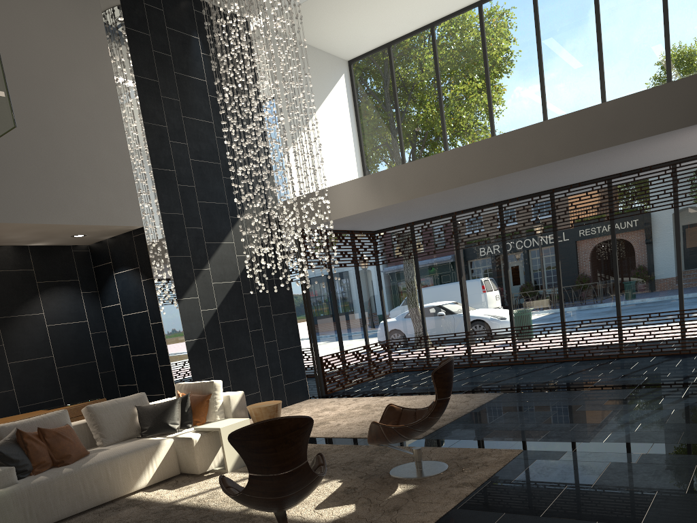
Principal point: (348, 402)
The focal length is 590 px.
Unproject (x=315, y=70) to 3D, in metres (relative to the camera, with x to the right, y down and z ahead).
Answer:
(-0.58, -5.79, 10.23)

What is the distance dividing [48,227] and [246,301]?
2895 millimetres

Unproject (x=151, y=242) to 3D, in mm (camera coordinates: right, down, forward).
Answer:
(-2513, -2046, 7485)

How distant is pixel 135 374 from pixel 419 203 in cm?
485

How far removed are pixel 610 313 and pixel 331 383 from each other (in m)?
4.71

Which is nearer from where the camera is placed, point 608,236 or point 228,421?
point 228,421

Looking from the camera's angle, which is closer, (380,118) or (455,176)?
(455,176)

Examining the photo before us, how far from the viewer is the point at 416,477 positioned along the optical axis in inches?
186

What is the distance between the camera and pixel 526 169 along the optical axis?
7.39 metres

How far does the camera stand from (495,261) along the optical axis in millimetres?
10227

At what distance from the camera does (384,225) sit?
1074cm

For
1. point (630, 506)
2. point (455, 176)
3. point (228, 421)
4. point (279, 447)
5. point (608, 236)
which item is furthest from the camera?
point (608, 236)

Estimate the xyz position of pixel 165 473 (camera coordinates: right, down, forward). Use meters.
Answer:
(-1.80, 0.70, 5.76)

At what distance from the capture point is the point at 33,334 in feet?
24.8

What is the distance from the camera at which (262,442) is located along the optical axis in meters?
3.09

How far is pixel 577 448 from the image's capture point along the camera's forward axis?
4.92m

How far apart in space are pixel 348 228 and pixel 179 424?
5.77 meters

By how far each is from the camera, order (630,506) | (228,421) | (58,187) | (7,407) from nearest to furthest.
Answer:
(630,506) → (228,421) → (58,187) → (7,407)

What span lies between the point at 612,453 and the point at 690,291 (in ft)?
17.6

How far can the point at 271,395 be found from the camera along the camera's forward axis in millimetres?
9187

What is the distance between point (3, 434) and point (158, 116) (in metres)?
4.71

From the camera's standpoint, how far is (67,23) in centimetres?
665

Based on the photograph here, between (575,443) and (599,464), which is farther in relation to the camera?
(575,443)
